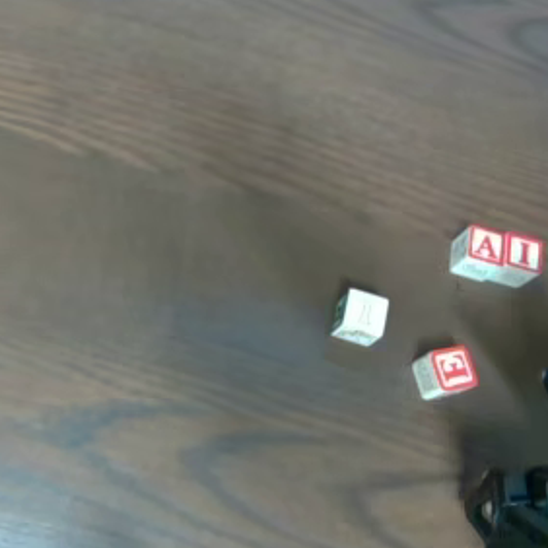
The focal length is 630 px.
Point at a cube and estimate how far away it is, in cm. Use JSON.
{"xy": [364, 306], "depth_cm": 45.7}
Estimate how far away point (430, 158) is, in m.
0.543
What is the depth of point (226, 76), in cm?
54.7
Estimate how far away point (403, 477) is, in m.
0.451
